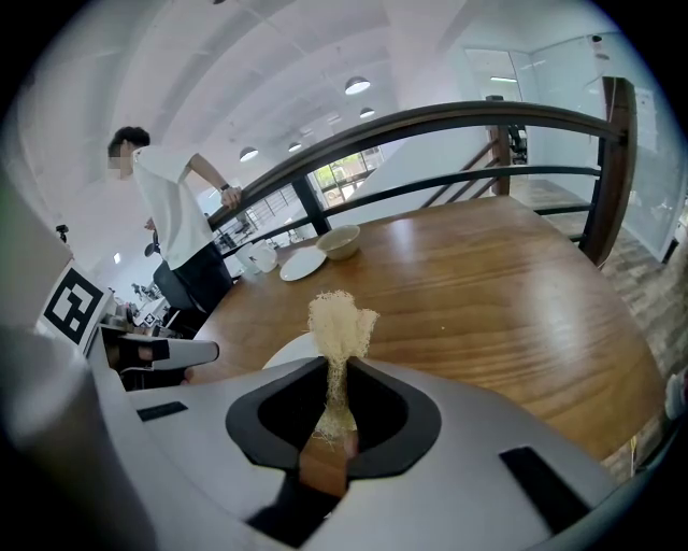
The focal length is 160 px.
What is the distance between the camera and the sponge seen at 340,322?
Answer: 10.3 centimetres
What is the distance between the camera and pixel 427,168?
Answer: 137.4 centimetres
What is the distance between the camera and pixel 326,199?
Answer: 431.8 centimetres
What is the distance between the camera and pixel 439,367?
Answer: 15.5 centimetres
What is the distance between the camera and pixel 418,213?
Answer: 42.6 centimetres
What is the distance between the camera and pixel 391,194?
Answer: 50.3 centimetres
